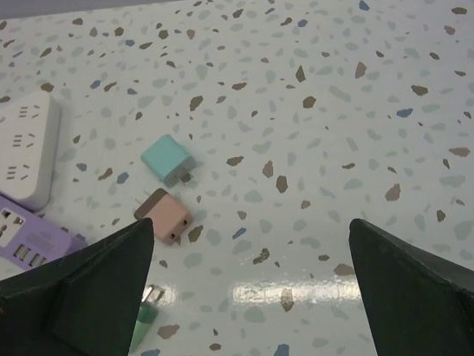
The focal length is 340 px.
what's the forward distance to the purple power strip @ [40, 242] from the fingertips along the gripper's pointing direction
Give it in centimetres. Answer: 9.0 centimetres along the approach axis.
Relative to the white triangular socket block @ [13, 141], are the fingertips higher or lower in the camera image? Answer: In the camera image, the fingertips appear lower than the white triangular socket block @ [13, 141].
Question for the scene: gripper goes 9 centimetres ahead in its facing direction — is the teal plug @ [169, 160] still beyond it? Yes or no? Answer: Yes.
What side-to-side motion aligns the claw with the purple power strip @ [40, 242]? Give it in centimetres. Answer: Just about 21.1 centimetres to the left.
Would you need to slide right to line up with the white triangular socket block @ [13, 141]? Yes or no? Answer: No.
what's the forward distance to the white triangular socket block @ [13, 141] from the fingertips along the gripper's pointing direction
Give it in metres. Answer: Still 0.203 metres.
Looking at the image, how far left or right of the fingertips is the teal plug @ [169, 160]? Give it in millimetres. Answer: About 89 millimetres to the left, I think.
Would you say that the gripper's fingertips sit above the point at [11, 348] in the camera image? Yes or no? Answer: Yes.
